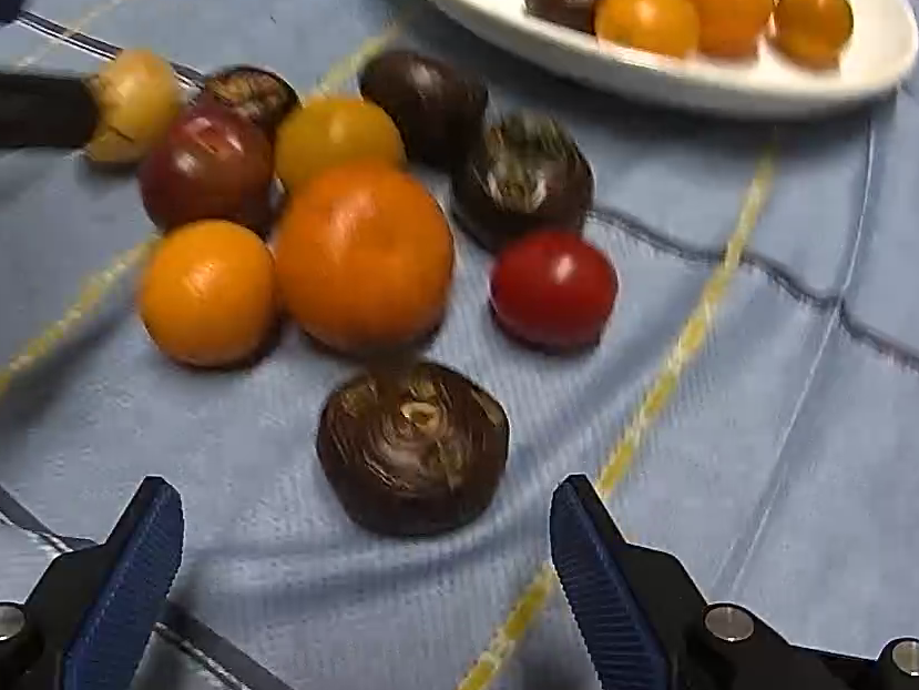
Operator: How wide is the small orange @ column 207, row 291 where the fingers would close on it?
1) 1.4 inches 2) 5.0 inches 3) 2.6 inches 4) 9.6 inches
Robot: 1
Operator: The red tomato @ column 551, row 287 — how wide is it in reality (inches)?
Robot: 1.3 inches
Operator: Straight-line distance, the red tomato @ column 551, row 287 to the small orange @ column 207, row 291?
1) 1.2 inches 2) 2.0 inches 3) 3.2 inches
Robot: 3
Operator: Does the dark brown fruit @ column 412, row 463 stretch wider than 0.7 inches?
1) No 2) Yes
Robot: 2
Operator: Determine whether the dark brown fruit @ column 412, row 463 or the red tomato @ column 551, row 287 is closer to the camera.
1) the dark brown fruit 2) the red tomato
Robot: 1
